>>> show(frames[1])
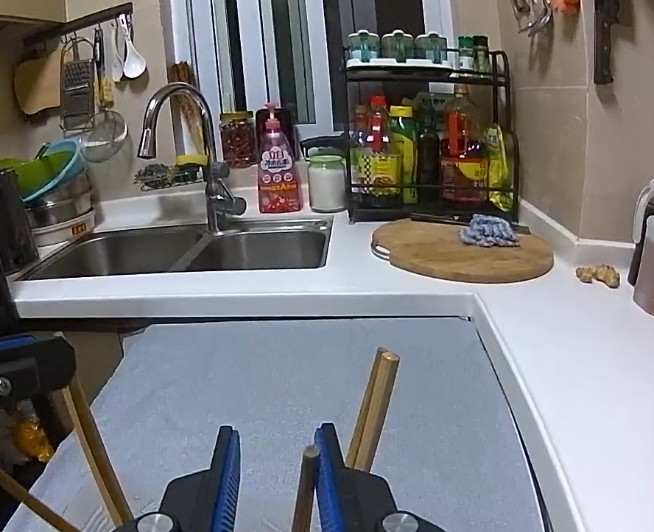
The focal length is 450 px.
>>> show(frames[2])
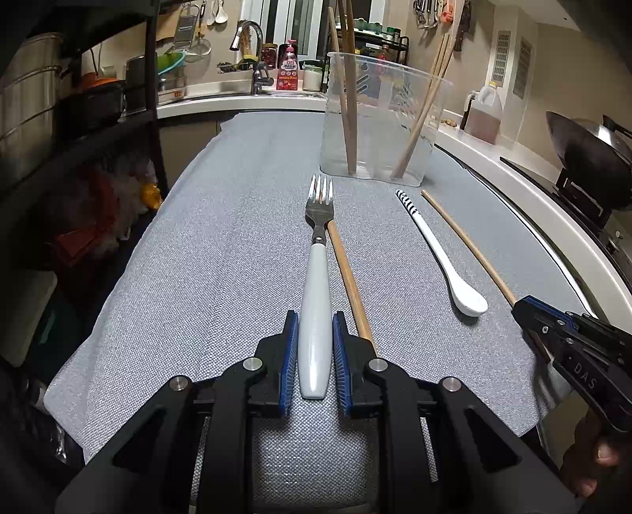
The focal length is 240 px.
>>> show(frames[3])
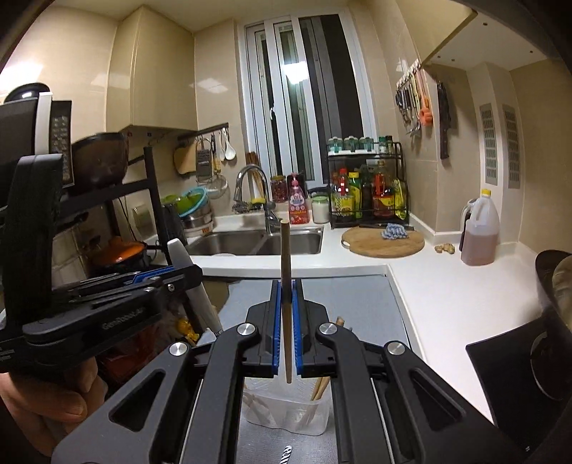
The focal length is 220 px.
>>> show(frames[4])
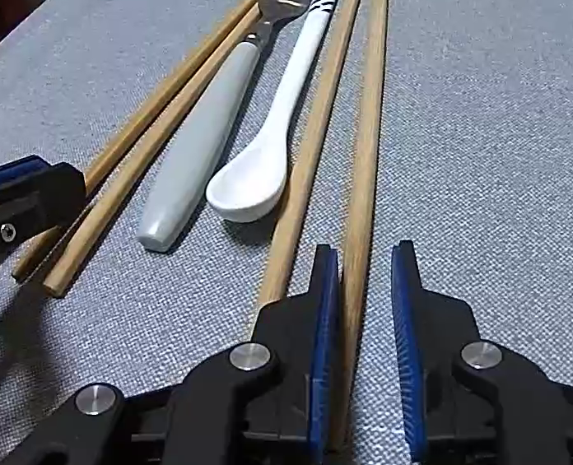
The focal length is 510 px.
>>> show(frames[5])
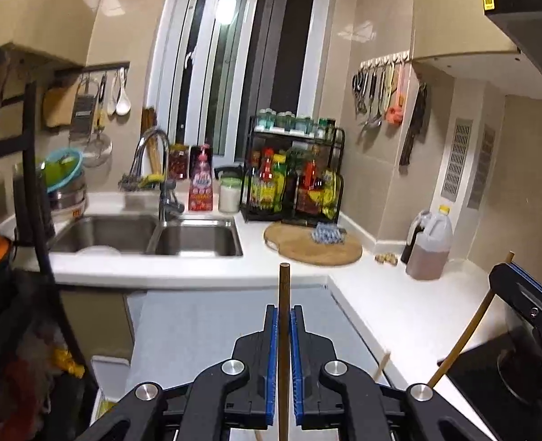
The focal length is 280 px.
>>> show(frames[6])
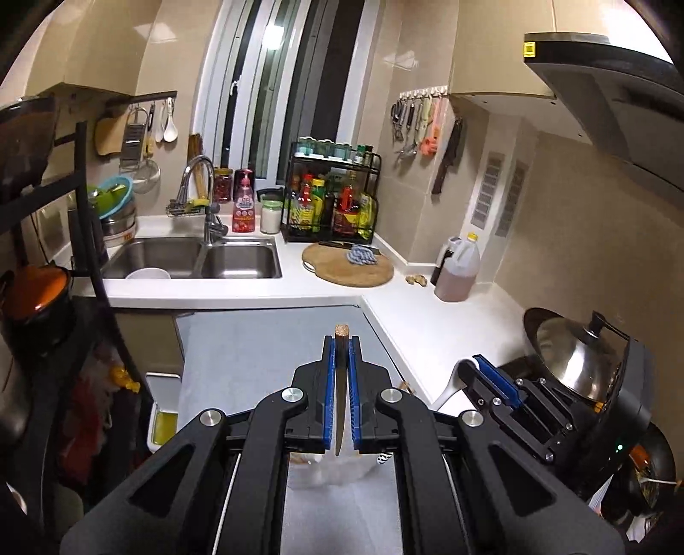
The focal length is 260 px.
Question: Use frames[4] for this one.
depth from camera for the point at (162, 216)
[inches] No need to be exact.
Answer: about 6 inches

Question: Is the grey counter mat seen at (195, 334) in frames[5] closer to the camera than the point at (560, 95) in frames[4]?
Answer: no

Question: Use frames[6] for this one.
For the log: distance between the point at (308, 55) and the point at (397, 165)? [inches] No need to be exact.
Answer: about 28 inches

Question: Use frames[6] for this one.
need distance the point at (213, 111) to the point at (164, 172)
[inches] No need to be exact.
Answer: about 14 inches

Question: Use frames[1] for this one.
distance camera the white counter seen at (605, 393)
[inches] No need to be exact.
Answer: about 16 inches

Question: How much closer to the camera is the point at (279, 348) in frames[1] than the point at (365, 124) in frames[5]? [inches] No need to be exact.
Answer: 15 inches

